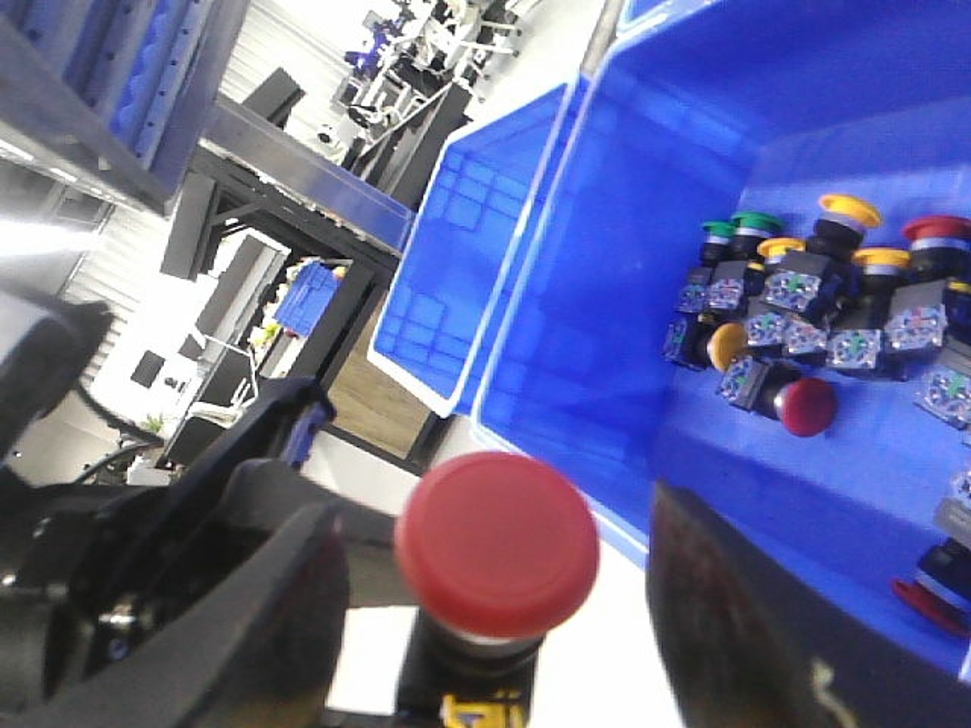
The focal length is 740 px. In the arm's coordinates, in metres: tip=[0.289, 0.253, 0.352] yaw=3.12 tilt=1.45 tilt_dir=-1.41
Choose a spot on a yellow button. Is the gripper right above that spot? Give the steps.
Yellow button: at (848, 207)
Spot straight below the gripper: (543, 570)
Error right in the picture ≈ 0.047 m
Error up in the picture ≈ 0.339 m
Picture right, in the arm's axes = (cos(yaw), sin(yaw)) = (cos(3.12), sin(3.12)) = (-1.000, 0.022)
Picture up, in the arm's axes = (-sin(yaw), cos(yaw)) = (-0.022, -1.000)
Move = error right × picture right + error up × picture up = 0.047 × (-1.000, 0.022) + 0.339 × (-0.022, -1.000) = (-0.054, -0.338) m
New position = tip + move = (0.289, 0.253) + (-0.054, -0.338) = (0.235, -0.085) m
Length of the move = √((-0.054)² + (-0.338)²) = 0.342 m
Lined up (within 0.02 m)? 0.342 ≥ 0.02, so no
